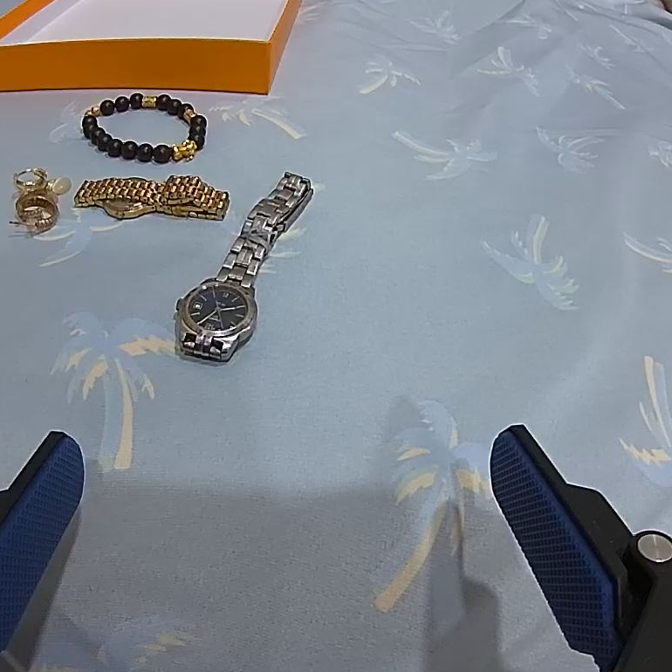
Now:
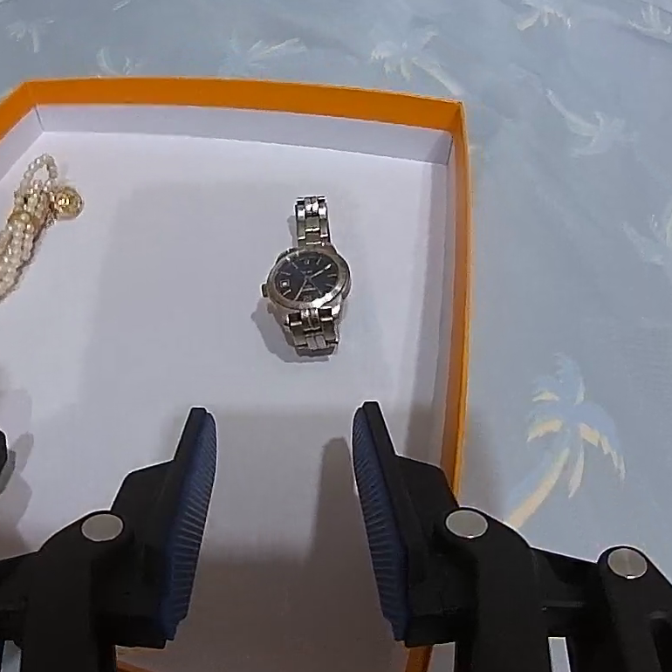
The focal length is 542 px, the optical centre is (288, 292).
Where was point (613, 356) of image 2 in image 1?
[405, 55]
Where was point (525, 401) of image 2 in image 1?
[360, 64]
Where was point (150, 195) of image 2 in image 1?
[151, 27]
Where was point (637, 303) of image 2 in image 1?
[417, 42]
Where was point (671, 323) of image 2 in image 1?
[438, 48]
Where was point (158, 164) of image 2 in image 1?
[150, 18]
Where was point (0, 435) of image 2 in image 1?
moved
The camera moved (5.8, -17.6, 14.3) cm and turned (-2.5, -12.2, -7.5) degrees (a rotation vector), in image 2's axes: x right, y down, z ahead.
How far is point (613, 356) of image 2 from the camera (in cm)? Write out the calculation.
In image 1: (405, 55)
Lens distortion: too large to triangulate
Depth ≈ 15.4 cm
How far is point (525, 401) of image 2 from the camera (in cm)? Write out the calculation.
In image 1: (360, 64)
Lens distortion: too large to triangulate
Depth ≈ 14.7 cm
